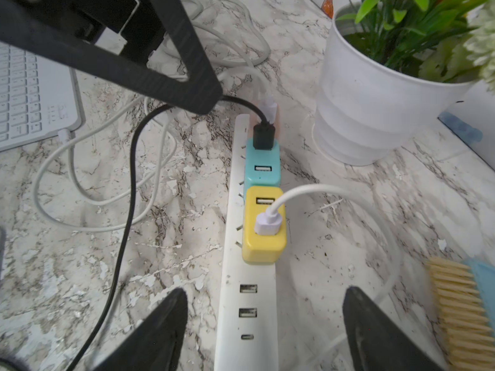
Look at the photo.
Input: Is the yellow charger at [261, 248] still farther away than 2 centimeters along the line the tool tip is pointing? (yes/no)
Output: yes
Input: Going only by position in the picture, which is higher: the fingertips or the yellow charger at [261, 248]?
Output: the yellow charger at [261, 248]
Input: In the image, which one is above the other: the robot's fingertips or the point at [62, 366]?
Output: the robot's fingertips
